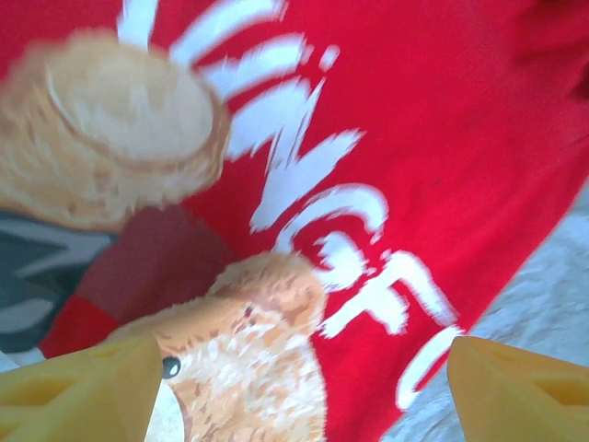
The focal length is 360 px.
[request] Is the spot at <197, 206> farther from the camera than the spot at <56, 273>, or is it the other way around?
[reply] spot at <197, 206>
[request] From the camera, how far is the spot at <537, 378> in centimetres? Leave out the unit.
[reply] 6.9
[request] So which is further, the spot at <356, 111> or the spot at <117, 260>?
[reply] spot at <356, 111>
